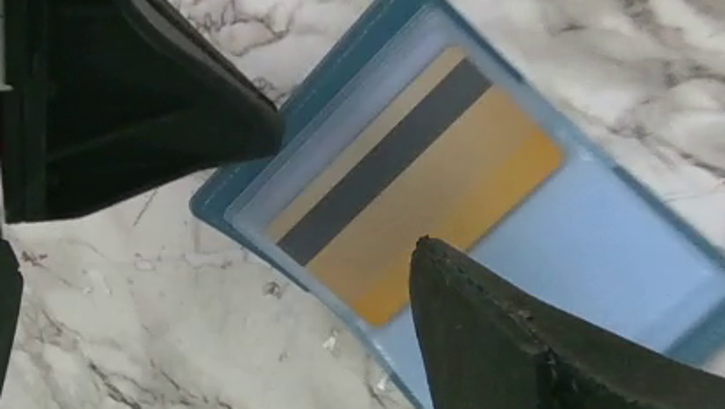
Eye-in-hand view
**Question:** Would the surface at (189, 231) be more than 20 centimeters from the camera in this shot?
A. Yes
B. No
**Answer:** A. Yes

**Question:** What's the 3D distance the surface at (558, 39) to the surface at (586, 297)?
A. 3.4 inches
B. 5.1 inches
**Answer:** A. 3.4 inches

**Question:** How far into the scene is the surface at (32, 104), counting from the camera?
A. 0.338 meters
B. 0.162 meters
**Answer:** B. 0.162 meters

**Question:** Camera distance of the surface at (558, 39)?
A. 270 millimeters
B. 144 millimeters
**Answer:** A. 270 millimeters

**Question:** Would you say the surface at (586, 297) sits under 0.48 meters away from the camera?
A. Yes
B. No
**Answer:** A. Yes

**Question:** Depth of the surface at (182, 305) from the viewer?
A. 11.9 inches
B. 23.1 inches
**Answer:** A. 11.9 inches

